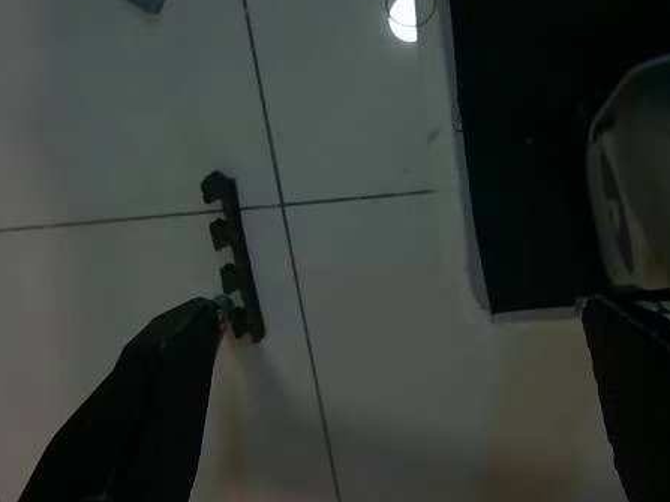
### Estimate depth: the surface at <281, 298>. Use a full sentence.
In this image, the depth of the surface at <281, 298> is roughly 644 millimetres.

### Does the surface at <60, 480> lie farther from the camera than the surface at <501, 0>?
nope

### Between the surface at <299, 209> and the surface at <501, 0>, how far is it? Use a full sentence.
The 3D distance between the surface at <501, 0> and the surface at <299, 209> comes to 263 millimetres.

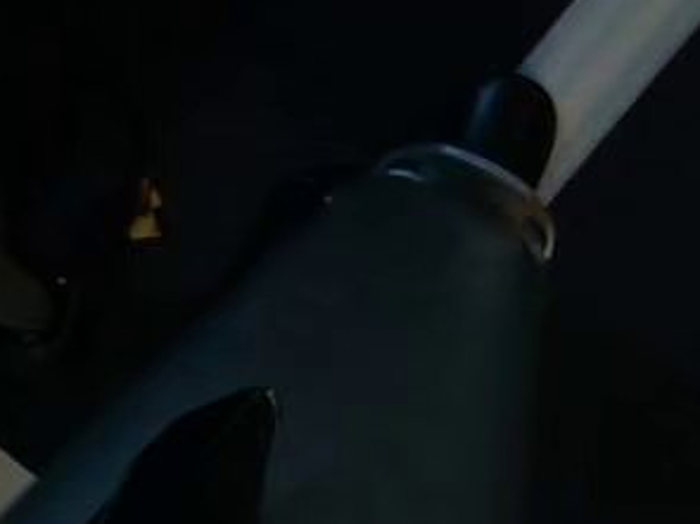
### Estimate depth: the surface at <188, 207>. Use a full sentence.
In this image, the depth of the surface at <188, 207> is roughly 632 millimetres.

### Does the surface at <615, 74> lie farther from the camera than the surface at <416, 463>?
yep

### Between the surface at <648, 314> and the surface at <698, 1>, how far is it? Use a full sentence.
The 3D distance between the surface at <698, 1> and the surface at <648, 314> comes to 190 millimetres.

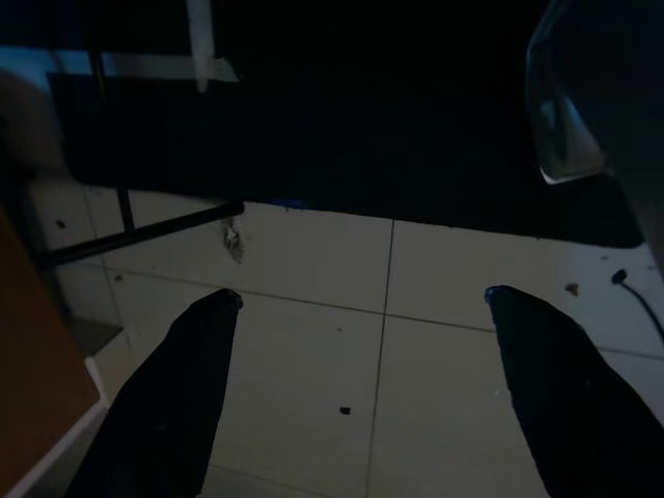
### Estimate depth: the surface at <420, 233>. Use a full sentence.
In this image, the depth of the surface at <420, 233> is roughly 642 millimetres.

### Does the surface at <413, 204> lie farther from the camera than the surface at <269, 284>?
nope

### Between the surface at <413, 204> and the surface at <269, 284>, how far is it? Use a full sentence.
The 3D distance between the surface at <269, 284> and the surface at <413, 204> comes to 315 millimetres.

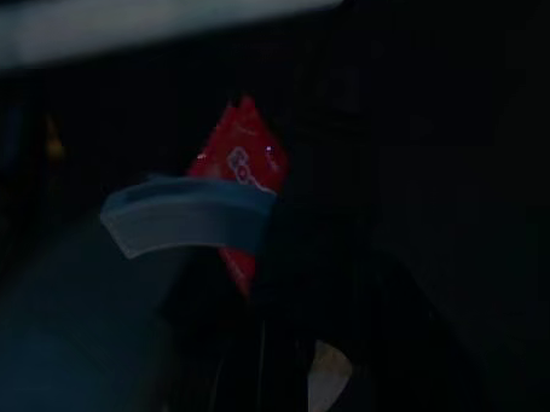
### Estimate depth: the surface at <175, 241>. Use a full sentence.
In this image, the depth of the surface at <175, 241> is roughly 119 millimetres.

### Does the surface at <270, 250> lie farther from the camera than the surface at <131, 220>?
nope

### Between the surface at <131, 220> and the surface at <59, 103>, how far is it? Use a full sentence.
The 3D distance between the surface at <59, 103> and the surface at <131, 220> comes to 418 millimetres.

